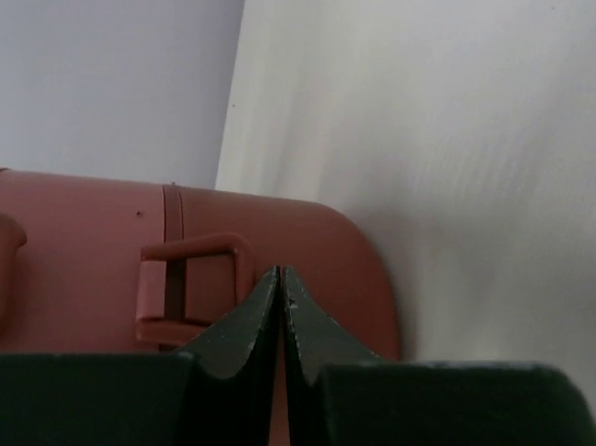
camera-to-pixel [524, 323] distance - 5.0 in
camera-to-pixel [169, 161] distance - 25.4 in
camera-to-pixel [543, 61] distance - 4.9 in
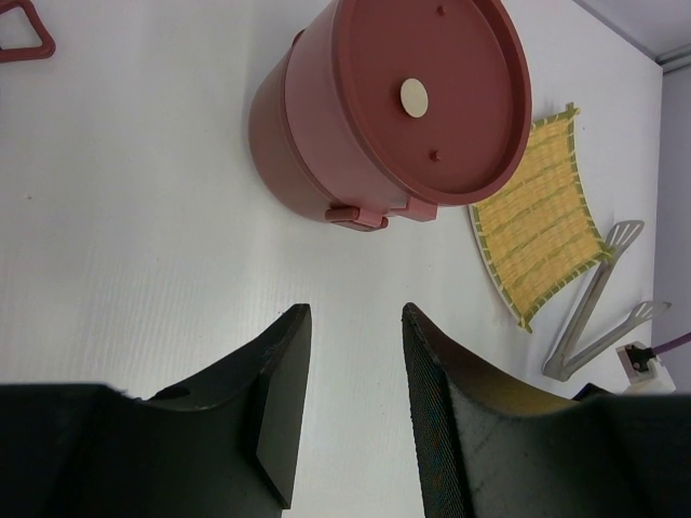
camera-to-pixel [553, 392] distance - 21.5 in
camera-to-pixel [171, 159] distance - 12.4 in
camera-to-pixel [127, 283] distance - 11.8 in
